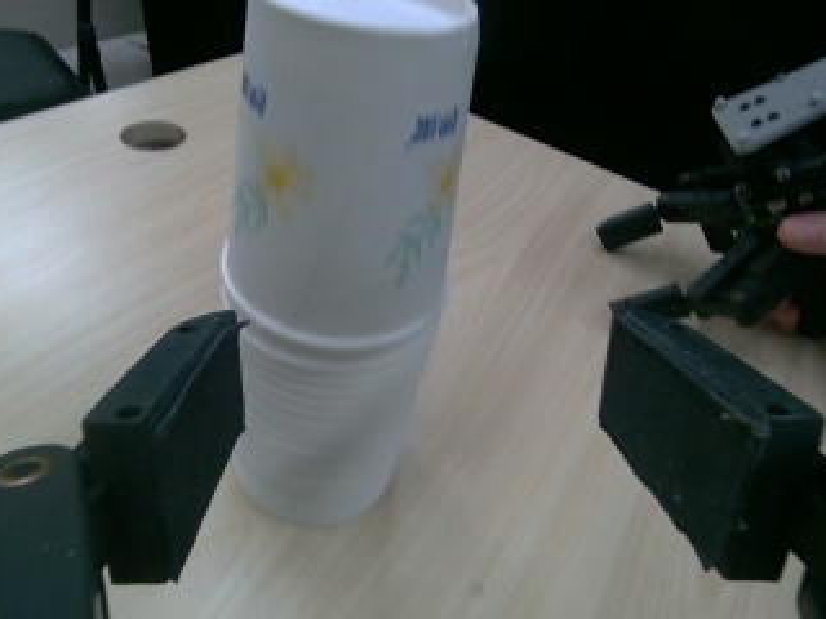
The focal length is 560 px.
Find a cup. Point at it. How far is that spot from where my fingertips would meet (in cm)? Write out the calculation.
Where the fingertips would meet: pixel (417, 346), depth ≈ 11.4 cm
Cup: pixel (360, 68), depth ≈ 11.6 cm
Forward = object depth - fingertip depth = 11.6 - 11.4 = 0.2 cm
Right of the fingertips ≈ -1.2 cm
Down from the fingertips ≈ -5.8 cm
Total distance = √(forward² + right² + down²) = √(0.2² + (-1.2)² + (-5.8)²) = 5.9 cm
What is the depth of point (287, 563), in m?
0.217
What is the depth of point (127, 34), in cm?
163.2
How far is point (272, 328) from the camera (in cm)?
16.0
